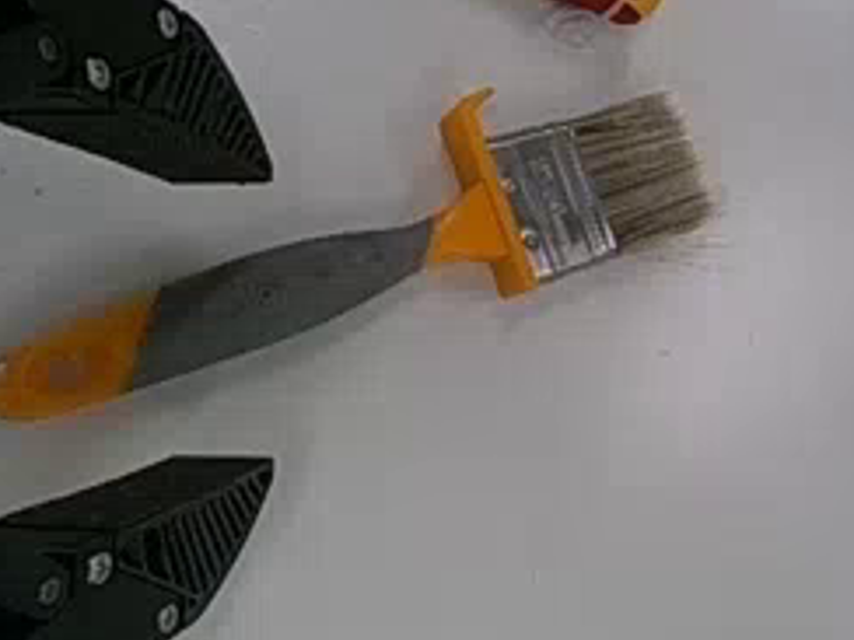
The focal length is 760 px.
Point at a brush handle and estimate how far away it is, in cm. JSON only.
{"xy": [236, 309], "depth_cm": 19.2}
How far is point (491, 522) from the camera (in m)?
0.237
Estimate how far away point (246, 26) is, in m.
0.219
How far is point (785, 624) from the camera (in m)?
0.291
